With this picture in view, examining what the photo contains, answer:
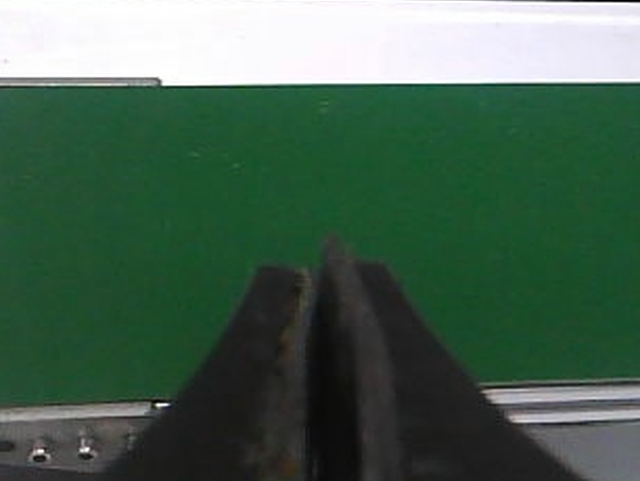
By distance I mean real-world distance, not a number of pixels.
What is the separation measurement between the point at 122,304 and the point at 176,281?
0.020 metres

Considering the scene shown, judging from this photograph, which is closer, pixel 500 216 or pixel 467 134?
pixel 500 216

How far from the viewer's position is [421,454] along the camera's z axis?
7.7 cm

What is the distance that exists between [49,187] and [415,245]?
137mm

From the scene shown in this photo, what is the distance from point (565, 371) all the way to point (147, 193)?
16.1 centimetres

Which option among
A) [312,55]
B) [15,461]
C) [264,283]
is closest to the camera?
[264,283]

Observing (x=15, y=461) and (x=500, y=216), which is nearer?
(x=15, y=461)

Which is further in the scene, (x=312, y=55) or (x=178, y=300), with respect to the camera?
(x=312, y=55)

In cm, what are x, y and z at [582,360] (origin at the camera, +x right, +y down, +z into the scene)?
(8.8, 3.9, 35.4)

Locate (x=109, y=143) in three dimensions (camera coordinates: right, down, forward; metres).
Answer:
(-0.082, -0.038, 0.399)

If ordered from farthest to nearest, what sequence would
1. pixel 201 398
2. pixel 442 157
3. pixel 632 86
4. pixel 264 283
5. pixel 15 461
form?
pixel 632 86
pixel 442 157
pixel 15 461
pixel 264 283
pixel 201 398

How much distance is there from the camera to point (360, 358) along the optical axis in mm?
95

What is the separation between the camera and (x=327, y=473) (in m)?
0.110

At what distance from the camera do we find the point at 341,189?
1.297 ft

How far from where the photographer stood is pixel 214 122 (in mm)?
412

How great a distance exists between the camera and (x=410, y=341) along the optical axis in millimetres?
97

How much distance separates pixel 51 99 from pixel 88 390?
13.6cm

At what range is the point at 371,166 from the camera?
40.5cm

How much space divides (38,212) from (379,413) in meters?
0.310

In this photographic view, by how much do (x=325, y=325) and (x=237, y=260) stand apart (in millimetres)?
253

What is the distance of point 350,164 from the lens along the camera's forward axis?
40.5 cm

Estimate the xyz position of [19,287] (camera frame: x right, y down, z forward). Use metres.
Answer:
(-0.101, 0.015, 0.352)

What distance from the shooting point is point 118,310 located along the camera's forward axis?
350mm
